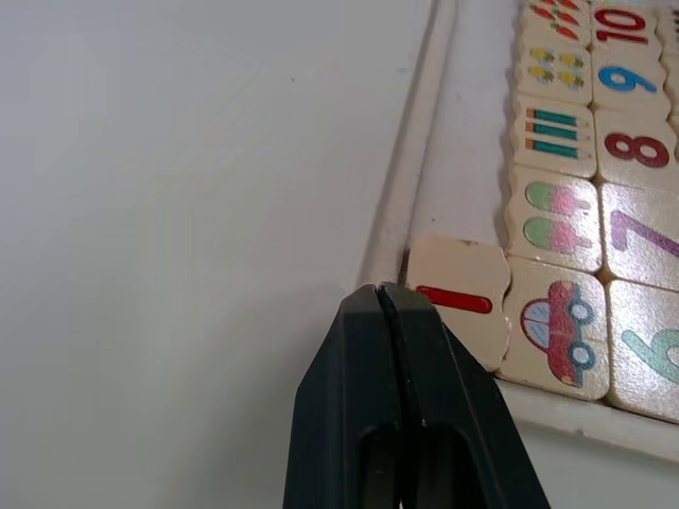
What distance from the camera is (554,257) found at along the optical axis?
0.12 m

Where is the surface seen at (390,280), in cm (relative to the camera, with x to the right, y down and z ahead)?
(1.4, 0.7, 11.7)

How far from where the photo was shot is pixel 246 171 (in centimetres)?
13.8

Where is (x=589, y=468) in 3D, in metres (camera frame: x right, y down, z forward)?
(0.059, 0.051, 0.097)

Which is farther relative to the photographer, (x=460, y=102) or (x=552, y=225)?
(x=460, y=102)

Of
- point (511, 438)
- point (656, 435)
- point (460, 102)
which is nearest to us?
point (511, 438)

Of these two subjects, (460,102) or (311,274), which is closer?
(311,274)

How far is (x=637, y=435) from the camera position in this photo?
99mm

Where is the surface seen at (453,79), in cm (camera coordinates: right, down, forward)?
(4.4, -6.8, 16.1)

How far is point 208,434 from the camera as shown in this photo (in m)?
0.10

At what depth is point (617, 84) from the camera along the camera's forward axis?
15.8 centimetres

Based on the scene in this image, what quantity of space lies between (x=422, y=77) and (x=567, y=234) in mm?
81

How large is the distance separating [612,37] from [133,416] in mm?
223

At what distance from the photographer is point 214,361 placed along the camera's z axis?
0.350 ft

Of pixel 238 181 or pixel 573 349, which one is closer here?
pixel 573 349

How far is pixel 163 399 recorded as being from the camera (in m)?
0.10

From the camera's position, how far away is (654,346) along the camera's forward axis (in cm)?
10.7

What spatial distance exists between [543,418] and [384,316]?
0.06 meters

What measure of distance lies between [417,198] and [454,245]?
0.068 feet

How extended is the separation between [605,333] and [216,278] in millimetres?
107

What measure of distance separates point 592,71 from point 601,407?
0.13m

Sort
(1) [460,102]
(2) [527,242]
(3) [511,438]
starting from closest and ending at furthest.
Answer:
(3) [511,438], (2) [527,242], (1) [460,102]

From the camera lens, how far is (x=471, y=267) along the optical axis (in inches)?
4.64
